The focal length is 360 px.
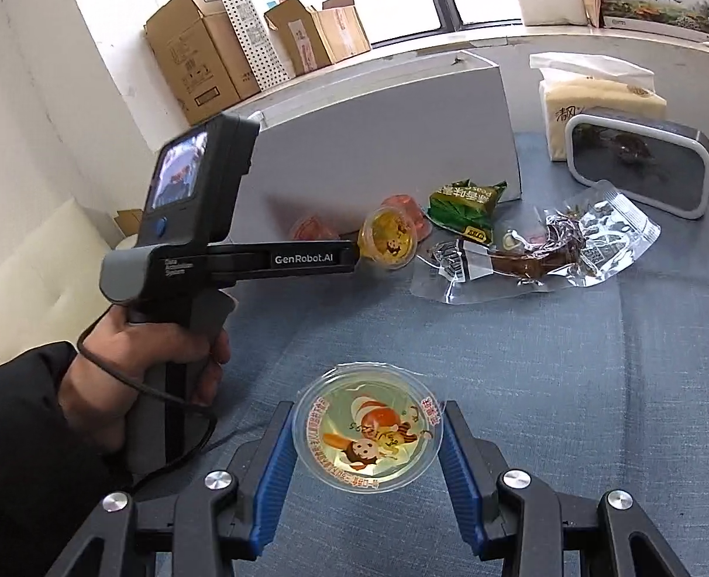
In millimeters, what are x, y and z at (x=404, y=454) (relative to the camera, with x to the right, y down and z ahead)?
(15, 49, 98)

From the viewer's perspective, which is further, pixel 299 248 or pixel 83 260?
pixel 83 260

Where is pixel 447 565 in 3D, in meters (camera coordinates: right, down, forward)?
(0.037, 0.111, 0.111)

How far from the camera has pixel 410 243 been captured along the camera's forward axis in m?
0.27

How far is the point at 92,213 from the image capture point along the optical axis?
3.769 feet

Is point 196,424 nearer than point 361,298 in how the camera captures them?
Yes

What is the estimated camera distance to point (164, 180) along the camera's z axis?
0.21m

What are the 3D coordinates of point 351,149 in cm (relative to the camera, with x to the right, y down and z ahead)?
(-0.3, -11.4, 27.9)

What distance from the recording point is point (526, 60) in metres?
0.40

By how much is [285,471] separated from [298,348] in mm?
150

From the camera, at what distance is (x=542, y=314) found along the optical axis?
190 mm

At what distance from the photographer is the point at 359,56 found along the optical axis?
806mm

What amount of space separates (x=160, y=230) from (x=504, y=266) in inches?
8.37

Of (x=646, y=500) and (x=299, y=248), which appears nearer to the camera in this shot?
(x=646, y=500)

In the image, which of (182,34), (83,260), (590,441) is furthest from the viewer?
(83,260)

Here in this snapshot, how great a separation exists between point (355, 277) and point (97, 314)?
47.70 inches

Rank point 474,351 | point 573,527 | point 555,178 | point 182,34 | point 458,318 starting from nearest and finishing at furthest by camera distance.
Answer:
point 573,527 → point 474,351 → point 458,318 → point 555,178 → point 182,34

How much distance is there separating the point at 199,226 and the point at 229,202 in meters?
0.03

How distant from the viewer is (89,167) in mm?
1018

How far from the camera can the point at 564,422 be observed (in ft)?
0.46

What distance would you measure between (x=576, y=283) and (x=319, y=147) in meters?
0.22

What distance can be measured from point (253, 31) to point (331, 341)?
0.93 meters

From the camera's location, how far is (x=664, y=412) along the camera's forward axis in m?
0.12
